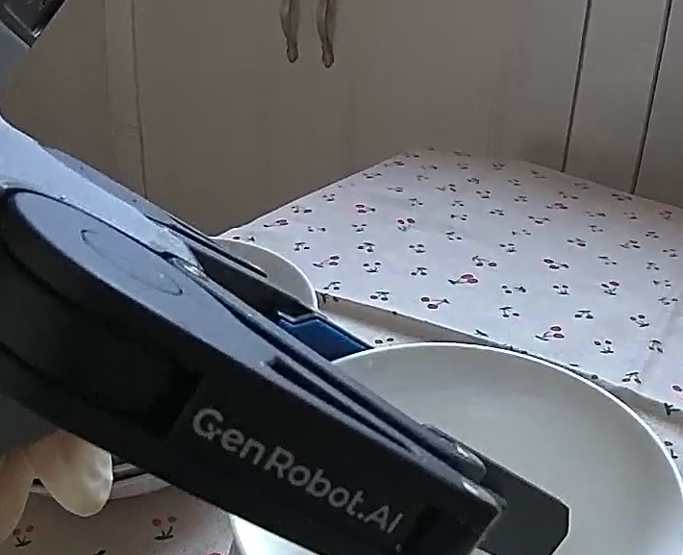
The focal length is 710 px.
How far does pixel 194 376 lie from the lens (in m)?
0.09

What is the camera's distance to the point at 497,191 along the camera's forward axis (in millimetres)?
570

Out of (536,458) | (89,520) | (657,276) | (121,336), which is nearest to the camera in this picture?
(121,336)

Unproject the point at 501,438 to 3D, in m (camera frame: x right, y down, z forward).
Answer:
(0.043, 0.043, 0.185)

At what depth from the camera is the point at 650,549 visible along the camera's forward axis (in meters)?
0.14

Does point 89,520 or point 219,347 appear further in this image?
point 89,520

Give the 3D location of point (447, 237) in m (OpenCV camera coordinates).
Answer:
(0.072, -0.028, 0.493)

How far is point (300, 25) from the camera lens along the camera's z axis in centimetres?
96.3

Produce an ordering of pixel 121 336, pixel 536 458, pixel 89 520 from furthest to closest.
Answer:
pixel 89 520 → pixel 536 458 → pixel 121 336

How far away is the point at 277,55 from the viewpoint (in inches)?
39.58

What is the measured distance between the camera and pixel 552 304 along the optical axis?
0.41m

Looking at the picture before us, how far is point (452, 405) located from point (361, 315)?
211mm

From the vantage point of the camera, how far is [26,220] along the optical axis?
0.09 m

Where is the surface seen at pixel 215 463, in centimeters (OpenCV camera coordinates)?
(-1.6, 2.3, 8.9)

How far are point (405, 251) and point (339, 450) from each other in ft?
1.26

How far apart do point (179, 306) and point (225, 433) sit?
0.02 m

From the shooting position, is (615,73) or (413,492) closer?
(413,492)

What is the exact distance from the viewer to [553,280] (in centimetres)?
43.8

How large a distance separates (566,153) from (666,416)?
0.56m

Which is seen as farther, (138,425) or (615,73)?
(615,73)

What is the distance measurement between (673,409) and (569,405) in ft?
0.54

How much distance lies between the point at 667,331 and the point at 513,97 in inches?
19.97

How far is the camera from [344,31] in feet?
3.04
